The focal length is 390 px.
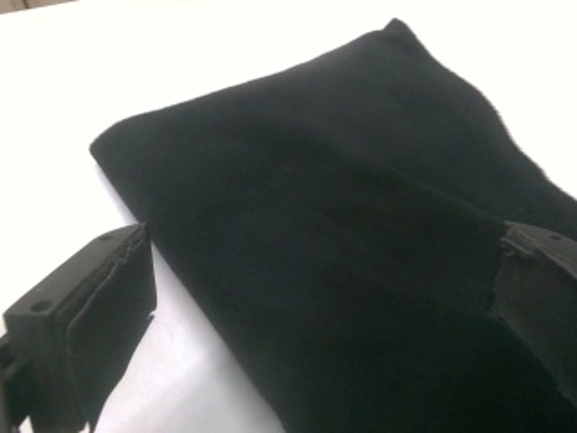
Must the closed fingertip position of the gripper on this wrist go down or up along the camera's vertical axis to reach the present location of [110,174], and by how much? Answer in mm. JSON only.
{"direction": "up", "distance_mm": 26}

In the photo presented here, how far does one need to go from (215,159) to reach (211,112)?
1.32 inches

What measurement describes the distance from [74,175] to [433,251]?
0.544 ft

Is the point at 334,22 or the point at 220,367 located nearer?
the point at 220,367

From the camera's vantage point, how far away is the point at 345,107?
22.8 centimetres

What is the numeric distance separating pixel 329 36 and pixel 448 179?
0.166 meters

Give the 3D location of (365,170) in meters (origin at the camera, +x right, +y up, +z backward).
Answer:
(0.037, 0.022, -0.190)

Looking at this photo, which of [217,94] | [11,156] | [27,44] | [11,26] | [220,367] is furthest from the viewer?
[11,26]

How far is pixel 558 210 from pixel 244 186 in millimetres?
153

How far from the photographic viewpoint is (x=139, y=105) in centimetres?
22.2

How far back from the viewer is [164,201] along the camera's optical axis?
0.569 ft

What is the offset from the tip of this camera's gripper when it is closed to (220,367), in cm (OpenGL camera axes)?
(-2.9, -3.8, -0.3)

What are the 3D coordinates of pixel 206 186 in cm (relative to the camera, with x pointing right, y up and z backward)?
(-3.8, 1.4, -18.0)

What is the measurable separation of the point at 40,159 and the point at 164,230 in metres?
0.078

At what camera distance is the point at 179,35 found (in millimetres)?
286

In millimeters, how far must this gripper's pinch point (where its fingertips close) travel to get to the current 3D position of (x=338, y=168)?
86

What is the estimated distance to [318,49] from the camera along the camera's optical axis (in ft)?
0.938

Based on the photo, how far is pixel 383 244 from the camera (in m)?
0.168

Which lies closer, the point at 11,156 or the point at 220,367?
the point at 220,367

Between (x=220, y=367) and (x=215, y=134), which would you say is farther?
(x=215, y=134)

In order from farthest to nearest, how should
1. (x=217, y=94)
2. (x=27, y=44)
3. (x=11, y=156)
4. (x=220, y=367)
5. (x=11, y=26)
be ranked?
(x=11, y=26)
(x=27, y=44)
(x=217, y=94)
(x=11, y=156)
(x=220, y=367)

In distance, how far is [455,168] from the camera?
205 mm

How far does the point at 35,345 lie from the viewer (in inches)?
2.34

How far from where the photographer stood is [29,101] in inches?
8.50

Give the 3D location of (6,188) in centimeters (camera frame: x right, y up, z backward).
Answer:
(-12.6, 1.3, -17.1)

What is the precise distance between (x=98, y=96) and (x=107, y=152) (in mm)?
58

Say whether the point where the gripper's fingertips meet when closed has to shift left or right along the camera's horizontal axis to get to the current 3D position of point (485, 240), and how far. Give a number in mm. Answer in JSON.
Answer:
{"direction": "right", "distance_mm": 77}
